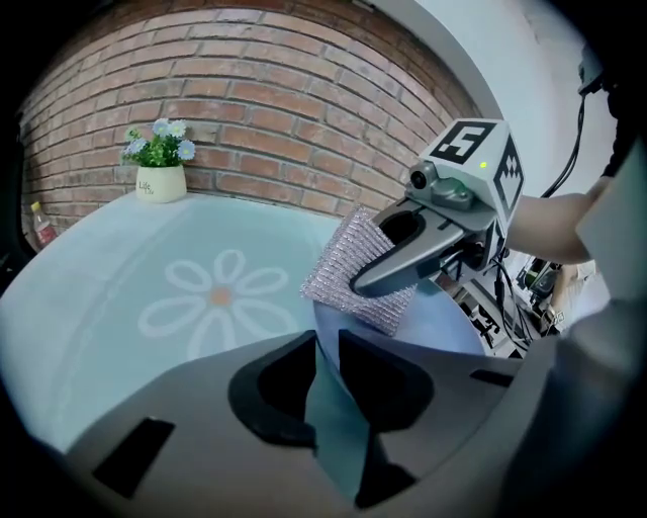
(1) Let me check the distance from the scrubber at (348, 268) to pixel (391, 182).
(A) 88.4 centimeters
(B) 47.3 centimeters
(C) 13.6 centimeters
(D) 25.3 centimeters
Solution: B
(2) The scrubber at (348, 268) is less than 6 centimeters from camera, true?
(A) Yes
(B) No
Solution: B
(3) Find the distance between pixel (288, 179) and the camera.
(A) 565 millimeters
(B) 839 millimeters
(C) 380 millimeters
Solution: C
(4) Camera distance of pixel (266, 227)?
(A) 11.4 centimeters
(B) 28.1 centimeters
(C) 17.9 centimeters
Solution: B
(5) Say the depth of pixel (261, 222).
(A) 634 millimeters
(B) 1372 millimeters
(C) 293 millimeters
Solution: C
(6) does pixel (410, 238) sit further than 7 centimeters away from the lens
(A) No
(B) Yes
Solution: B
